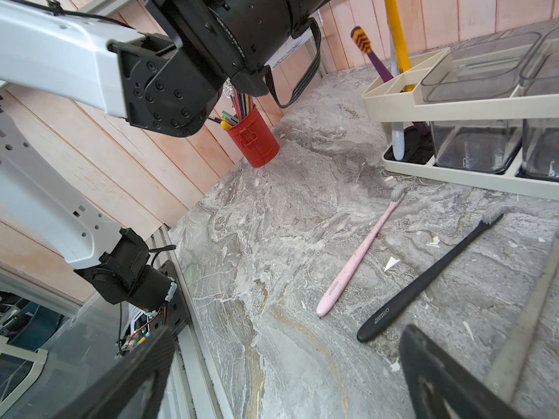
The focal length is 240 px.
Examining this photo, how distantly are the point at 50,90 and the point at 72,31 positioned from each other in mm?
58

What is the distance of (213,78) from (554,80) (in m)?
0.26

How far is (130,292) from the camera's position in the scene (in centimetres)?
38.7

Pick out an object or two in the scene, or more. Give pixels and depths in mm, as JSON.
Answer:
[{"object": "slim black plastic toothbrush", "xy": [427, 279], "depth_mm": 224}]

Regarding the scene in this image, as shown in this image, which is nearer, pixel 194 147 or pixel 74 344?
pixel 74 344

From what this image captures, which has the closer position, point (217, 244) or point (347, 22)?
point (217, 244)

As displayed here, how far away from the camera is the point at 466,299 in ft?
0.66

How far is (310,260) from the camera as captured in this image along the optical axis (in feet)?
1.07

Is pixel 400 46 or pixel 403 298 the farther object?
pixel 400 46

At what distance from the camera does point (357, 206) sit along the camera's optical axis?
343 mm

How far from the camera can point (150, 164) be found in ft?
2.18

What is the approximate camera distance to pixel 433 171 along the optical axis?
0.950ft

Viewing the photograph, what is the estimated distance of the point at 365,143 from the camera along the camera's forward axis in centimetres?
43.0

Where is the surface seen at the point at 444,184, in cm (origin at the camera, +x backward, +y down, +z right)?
(-28.5, -2.9, 20.7)

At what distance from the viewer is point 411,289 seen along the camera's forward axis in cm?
22.6

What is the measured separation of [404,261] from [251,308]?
0.21 m

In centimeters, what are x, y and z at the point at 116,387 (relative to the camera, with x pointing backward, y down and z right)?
(-6.8, 4.7, -4.6)

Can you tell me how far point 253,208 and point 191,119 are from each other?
0.31m
